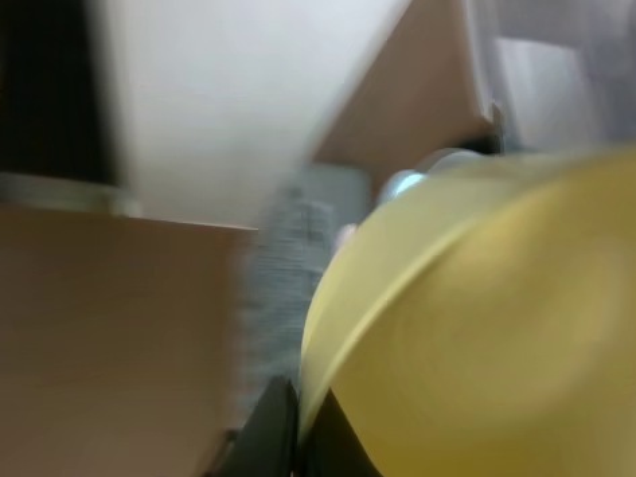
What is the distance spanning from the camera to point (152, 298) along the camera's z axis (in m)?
1.075

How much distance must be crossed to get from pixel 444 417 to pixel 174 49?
65.1 centimetres

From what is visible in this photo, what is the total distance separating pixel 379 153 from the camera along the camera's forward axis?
0.596 m

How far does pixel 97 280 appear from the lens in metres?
1.033

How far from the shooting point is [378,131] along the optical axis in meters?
0.604

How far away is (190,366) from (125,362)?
5.90 inches

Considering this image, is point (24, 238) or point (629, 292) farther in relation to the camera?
point (24, 238)

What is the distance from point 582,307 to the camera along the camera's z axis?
139mm

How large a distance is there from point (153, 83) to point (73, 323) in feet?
1.990

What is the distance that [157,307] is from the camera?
1.073m

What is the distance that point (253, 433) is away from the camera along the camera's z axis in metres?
0.067

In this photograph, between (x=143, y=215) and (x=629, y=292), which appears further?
(x=143, y=215)

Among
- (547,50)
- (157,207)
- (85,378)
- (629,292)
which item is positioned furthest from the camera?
(157,207)

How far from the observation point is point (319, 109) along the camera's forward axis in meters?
0.791

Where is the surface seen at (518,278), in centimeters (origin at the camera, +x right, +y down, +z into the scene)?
(6.1, 1.2, 13.6)

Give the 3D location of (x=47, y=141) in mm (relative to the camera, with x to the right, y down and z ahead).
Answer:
(-538, -193, 839)

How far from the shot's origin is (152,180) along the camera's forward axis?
99.6 centimetres

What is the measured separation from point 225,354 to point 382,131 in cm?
74.3

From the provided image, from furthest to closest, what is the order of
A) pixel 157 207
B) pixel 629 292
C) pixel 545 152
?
pixel 157 207 → pixel 545 152 → pixel 629 292

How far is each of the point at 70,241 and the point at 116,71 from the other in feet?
1.773

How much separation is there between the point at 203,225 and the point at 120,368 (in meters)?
0.433

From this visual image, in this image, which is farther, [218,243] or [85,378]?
[218,243]

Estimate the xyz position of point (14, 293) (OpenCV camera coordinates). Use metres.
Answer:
(-0.689, 0.125, 0.950)
